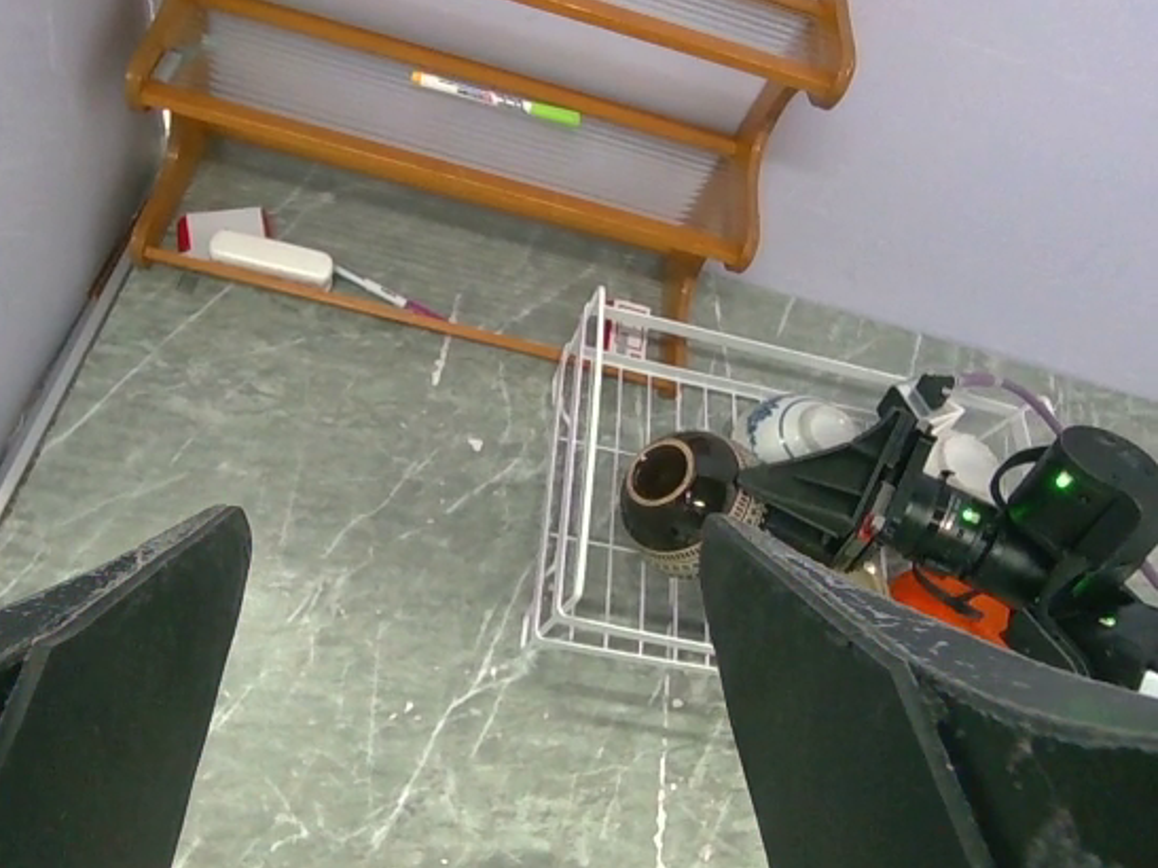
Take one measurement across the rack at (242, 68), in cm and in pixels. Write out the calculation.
Actual size: about 49.6 cm
Edges: (143, 42), (755, 184)
Apparent size = sqrt((755 - 143)^2 + (184 - 42)^2) = 628 px
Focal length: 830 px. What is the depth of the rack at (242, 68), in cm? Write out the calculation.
Distance = focal length * actual size / apparent size = 830 * 49.6 / 628 = 65.6 cm
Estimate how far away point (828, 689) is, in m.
0.086
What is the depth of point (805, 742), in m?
0.093
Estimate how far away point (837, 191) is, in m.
0.754
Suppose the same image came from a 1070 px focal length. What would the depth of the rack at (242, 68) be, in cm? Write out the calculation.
Distance = focal length * actual size / apparent size = 1070 * 49.6 / 628 = 84.5 cm
